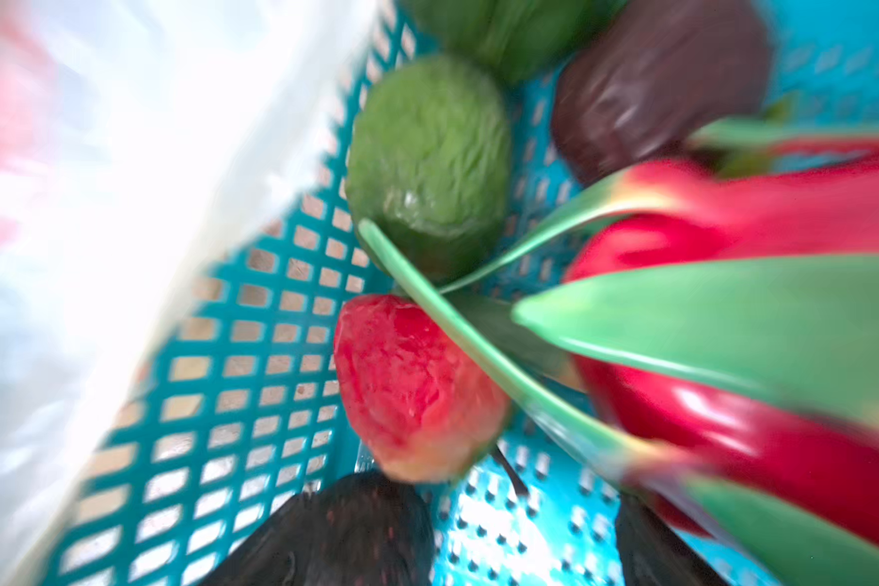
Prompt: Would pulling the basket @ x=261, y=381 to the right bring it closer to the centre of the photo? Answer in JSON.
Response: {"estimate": "yes"}

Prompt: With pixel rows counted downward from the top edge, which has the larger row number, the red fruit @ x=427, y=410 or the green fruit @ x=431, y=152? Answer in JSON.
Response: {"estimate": "the red fruit"}

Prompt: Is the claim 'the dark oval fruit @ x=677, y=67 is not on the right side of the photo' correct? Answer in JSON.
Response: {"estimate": "no"}

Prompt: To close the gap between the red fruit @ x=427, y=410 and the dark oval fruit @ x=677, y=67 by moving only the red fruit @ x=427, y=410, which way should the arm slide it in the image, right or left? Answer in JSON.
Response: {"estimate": "right"}

